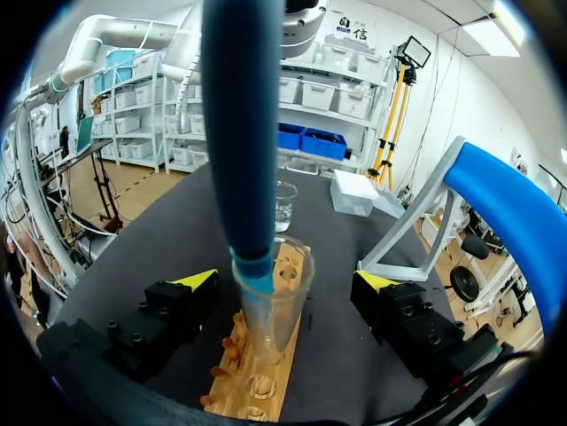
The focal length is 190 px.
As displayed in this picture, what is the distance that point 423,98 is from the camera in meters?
1.543

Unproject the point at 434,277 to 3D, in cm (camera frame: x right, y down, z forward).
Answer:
(32.4, 15.3, 29.4)

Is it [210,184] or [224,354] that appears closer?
[224,354]

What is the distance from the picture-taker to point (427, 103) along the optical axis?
1.564 metres

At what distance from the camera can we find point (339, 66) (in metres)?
1.252

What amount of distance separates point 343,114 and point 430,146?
1473 mm

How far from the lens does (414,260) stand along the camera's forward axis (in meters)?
0.340

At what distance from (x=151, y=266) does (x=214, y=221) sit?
0.532 ft

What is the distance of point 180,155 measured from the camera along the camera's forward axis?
1994 mm

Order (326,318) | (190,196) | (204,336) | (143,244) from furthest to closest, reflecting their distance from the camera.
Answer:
(190,196)
(143,244)
(326,318)
(204,336)

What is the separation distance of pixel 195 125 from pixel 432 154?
3.002 meters

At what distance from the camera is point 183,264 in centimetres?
26.2

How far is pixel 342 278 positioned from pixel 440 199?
250.5 cm

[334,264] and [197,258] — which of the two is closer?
[197,258]

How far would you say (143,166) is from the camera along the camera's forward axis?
2.207m

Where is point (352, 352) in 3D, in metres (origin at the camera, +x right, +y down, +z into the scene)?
(0.085, 0.191, 0.180)

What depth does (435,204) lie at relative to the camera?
7.214 feet

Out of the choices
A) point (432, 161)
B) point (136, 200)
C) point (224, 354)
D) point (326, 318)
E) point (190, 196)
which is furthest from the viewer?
point (432, 161)

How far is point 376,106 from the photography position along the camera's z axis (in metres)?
1.626

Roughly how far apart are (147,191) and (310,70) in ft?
7.104

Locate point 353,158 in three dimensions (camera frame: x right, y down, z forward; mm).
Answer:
(660, -485, 1727)

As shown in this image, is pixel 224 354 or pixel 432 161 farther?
pixel 432 161
